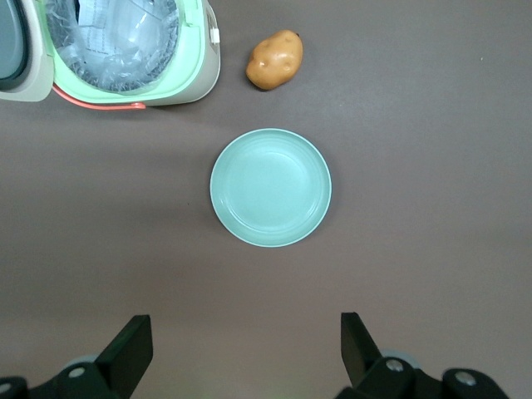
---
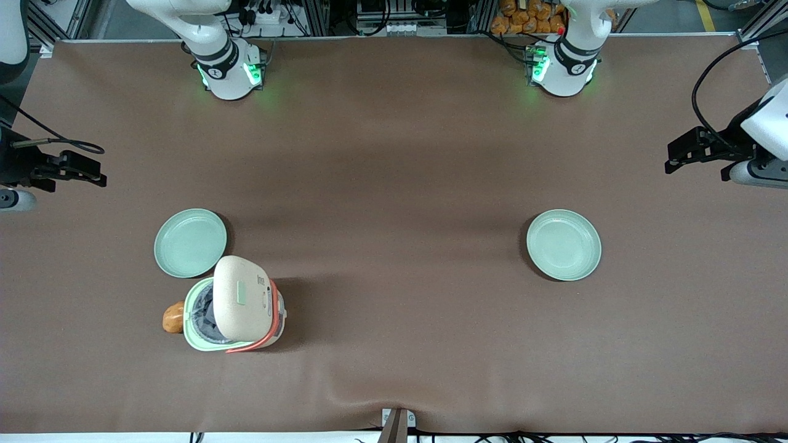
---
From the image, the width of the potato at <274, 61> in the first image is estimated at 9 cm.
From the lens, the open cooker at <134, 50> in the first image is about 35 cm away.
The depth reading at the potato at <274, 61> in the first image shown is 45 cm.
